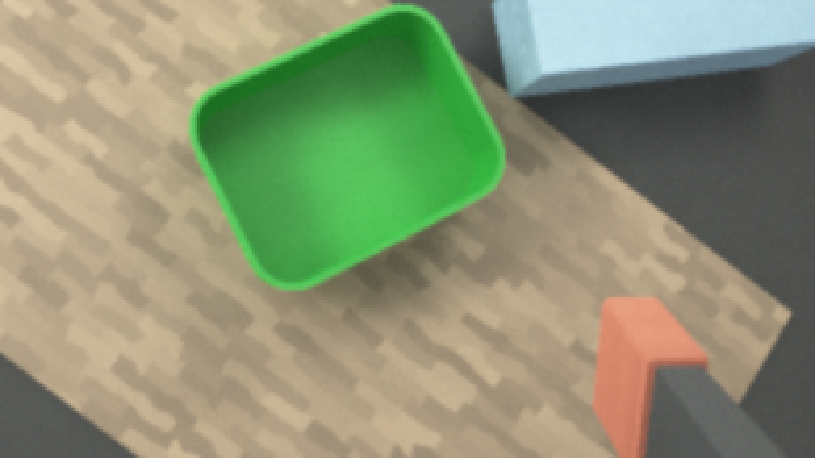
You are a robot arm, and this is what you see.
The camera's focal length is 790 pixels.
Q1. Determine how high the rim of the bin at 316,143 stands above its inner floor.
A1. 4.7 cm

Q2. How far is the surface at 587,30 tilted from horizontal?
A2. 0°

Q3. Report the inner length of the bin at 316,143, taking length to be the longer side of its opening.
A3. 13.6 cm

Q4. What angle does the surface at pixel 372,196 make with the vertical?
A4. 90°

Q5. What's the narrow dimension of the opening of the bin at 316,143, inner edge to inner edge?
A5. 10.4 cm

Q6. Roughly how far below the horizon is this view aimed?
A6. 78°

